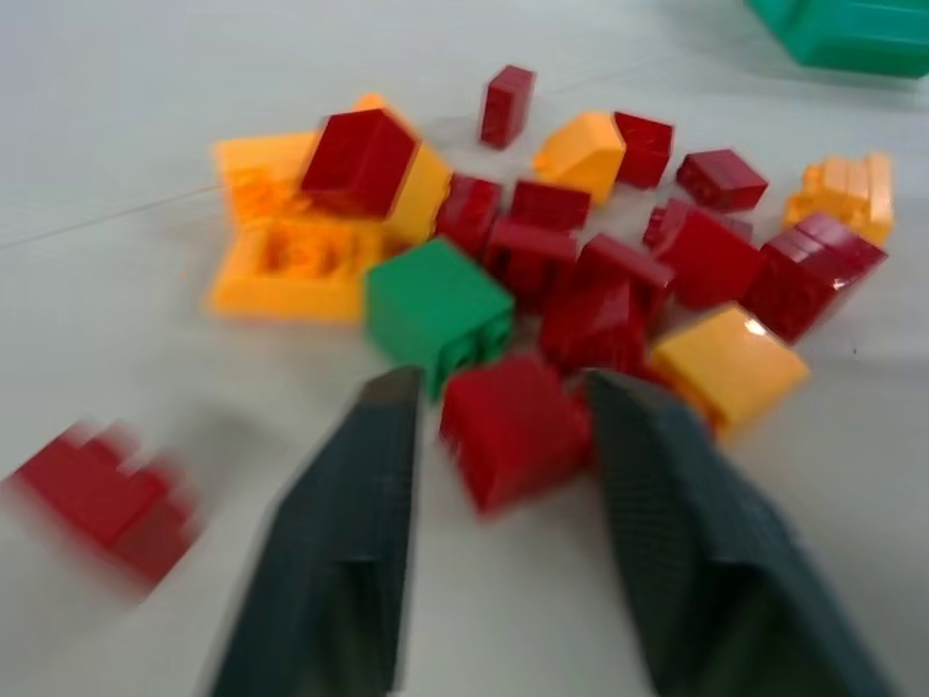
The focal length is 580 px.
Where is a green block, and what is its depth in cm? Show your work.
Location: (440, 315)
Edge pixels: (392, 358), (479, 267)
Size in pixels = sqrt((479 - 392)^2 + (358 - 267)^2) = 126 px
True size ≈ 4.1 cm
Depth = focal length * true size / size in pixels = 580 * 4.1 / 126 = 18.9 cm
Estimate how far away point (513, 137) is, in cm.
28.1
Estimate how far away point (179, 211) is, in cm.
22.4
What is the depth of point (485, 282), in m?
0.184
